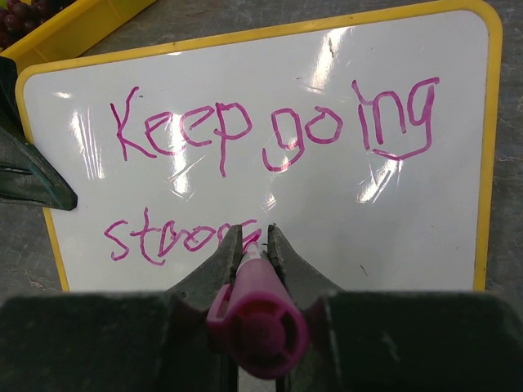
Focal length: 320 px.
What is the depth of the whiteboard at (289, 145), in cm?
20.8
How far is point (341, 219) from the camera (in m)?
0.198
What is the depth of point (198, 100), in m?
0.208
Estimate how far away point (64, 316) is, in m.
0.033
